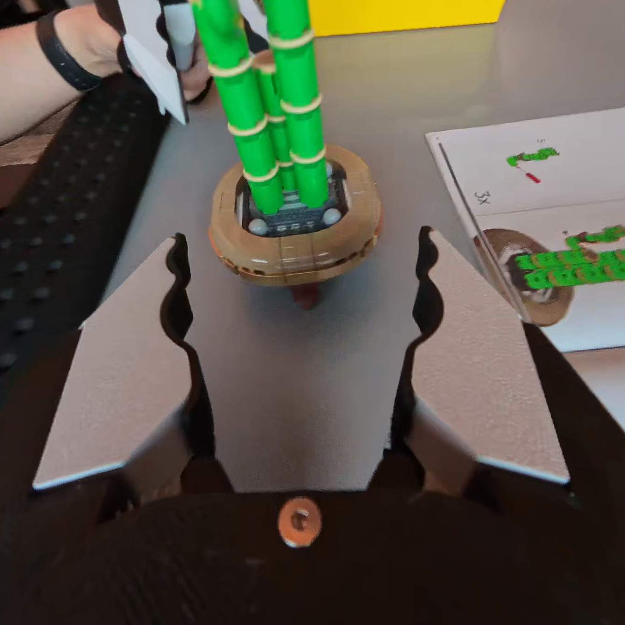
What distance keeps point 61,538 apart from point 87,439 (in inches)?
0.60

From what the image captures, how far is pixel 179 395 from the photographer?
74mm

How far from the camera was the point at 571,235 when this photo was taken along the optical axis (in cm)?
22.8

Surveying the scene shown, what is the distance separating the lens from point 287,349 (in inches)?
8.47

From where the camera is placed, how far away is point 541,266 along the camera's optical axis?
218 millimetres

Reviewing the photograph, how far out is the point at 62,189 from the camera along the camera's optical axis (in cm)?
27.1

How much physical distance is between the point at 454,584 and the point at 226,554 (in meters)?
0.028

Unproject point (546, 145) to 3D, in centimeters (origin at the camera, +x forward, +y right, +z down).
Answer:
(27.3, 17.9, -13.1)

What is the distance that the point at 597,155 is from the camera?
0.864ft

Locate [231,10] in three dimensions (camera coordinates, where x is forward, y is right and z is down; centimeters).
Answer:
(10.1, -2.5, -9.3)

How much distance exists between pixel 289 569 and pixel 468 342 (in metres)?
0.057

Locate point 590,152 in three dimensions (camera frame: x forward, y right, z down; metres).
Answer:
(0.266, 0.206, -0.122)

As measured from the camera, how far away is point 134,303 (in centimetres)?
9.5

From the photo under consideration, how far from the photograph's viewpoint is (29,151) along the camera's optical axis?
1568 millimetres

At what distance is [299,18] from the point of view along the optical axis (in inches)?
4.52
